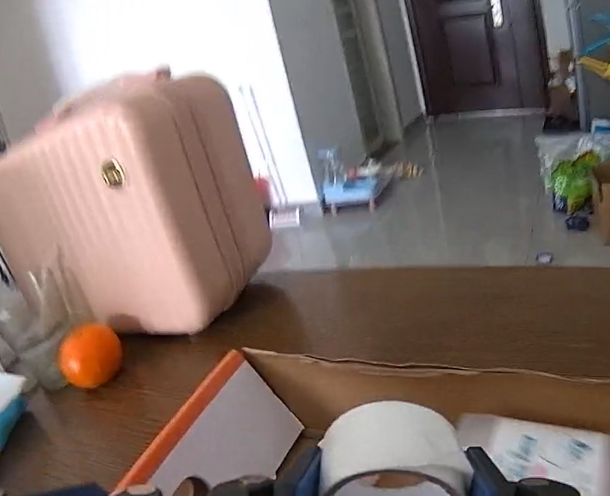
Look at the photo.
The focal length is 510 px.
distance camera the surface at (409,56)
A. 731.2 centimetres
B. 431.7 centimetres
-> B. 431.7 centimetres
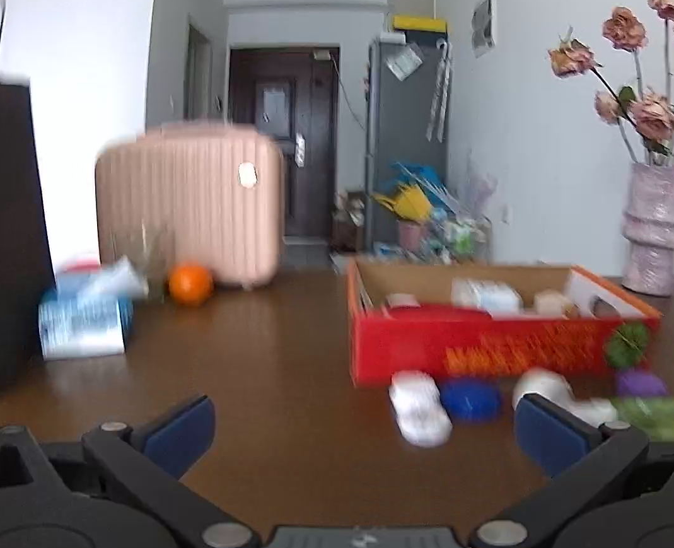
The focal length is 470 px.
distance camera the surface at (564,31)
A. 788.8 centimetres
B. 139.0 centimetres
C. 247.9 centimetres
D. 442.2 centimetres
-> B. 139.0 centimetres
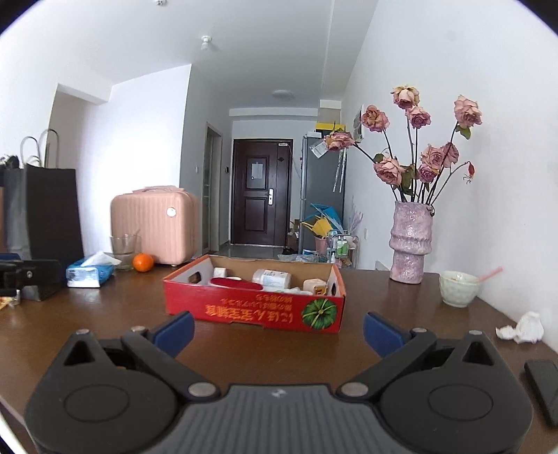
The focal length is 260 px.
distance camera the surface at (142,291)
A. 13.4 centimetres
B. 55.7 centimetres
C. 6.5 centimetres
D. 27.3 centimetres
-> B. 55.7 centimetres
